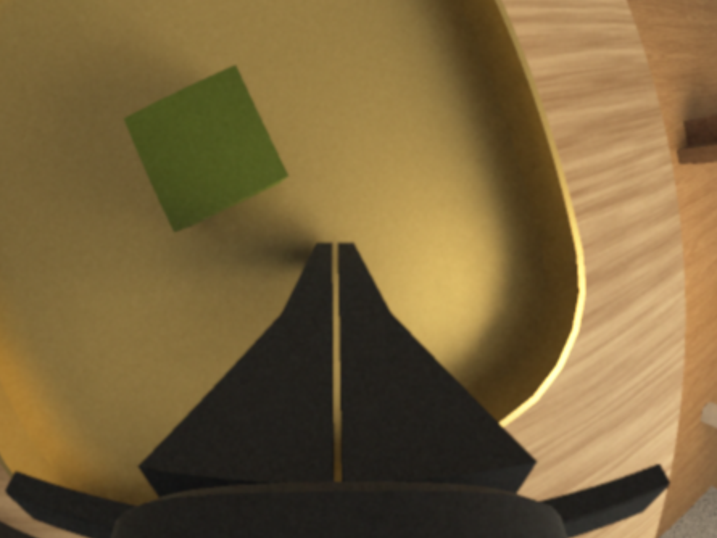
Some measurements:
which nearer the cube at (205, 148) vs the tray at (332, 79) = The cube
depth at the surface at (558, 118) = 7 inches
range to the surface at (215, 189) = 4 inches
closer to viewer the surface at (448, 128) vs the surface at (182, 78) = The surface at (182, 78)
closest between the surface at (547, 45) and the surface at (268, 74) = The surface at (268, 74)
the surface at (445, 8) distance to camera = 6 inches
